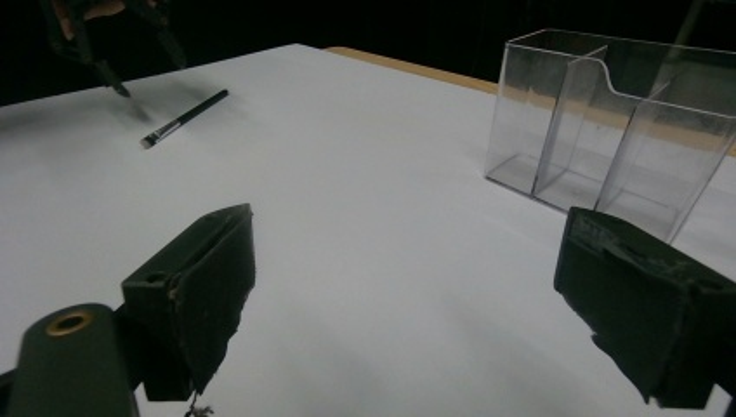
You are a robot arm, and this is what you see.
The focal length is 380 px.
- Range to the spot at pixel <441, 270> in mm? Use a full sentence.
- Measured from the camera, the spot at pixel <441, 270> is 220 millimetres away.
- depth check: the spot at pixel <700, 103> vs the spot at pixel <162, 357>, which is farther
Use a full sentence.
- Between the spot at pixel <162, 357> and the spot at pixel <700, 103>, the one that lies farther from the camera is the spot at pixel <700, 103>.
- What is the direct line distance between the spot at pixel <236, 226> and the spot at pixel <94, 181> in mm? Use a full sentence.
- From the spot at pixel <236, 226> to the spot at pixel <94, 181> it is 307 millimetres.
- From where the camera stands, is the spot at pixel <674, 301> or the spot at pixel <245, 92> closer? Use a full sentence.
- Weighing the spot at pixel <674, 301> against the spot at pixel <245, 92> for camera distance, the nearer is the spot at pixel <674, 301>.
- Is the camera closer to the spot at pixel <94, 181> than to the spot at pixel <236, 226>? Yes or no?
- no
